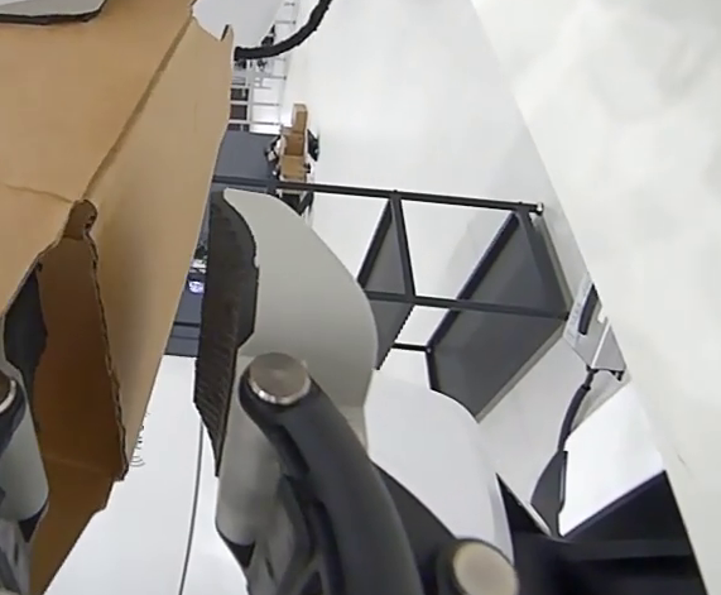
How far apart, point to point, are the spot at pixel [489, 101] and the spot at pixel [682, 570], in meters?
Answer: 1.740
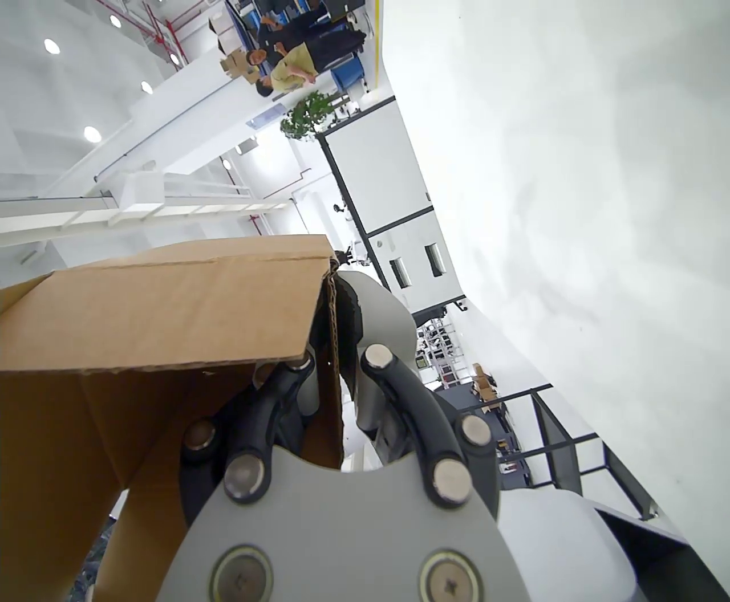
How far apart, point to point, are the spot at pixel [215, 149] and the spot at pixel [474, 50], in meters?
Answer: 5.713
